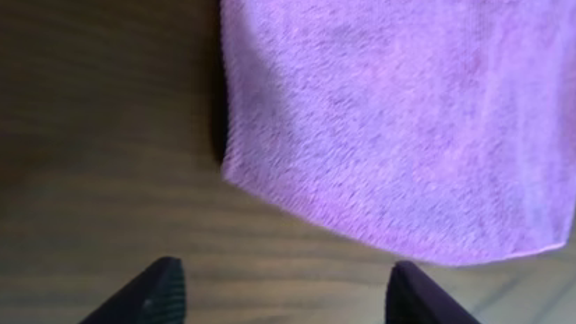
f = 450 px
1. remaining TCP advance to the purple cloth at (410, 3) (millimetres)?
about 145 mm
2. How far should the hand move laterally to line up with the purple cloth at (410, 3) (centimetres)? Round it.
6 cm right
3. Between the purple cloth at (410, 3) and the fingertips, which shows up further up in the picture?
the purple cloth at (410, 3)
